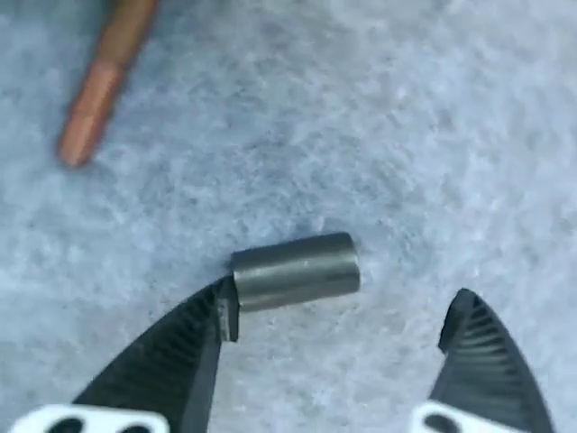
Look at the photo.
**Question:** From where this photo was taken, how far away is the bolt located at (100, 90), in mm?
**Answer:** The bolt located at (100, 90) sits about 100 millimetres away.

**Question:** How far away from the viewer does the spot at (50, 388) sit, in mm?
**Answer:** The camera is 128 millimetres from the spot at (50, 388).

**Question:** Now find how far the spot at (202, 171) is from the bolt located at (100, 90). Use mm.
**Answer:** Roughly 32 millimetres in a straight line.

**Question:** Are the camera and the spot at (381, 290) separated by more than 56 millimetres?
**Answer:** Yep

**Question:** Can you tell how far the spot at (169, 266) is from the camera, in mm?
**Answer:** Around 120 millimetres.

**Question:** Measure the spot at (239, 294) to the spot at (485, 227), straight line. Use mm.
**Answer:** Best guess: 76 millimetres.

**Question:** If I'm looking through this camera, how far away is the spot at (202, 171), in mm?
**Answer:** It's 113 millimetres away.

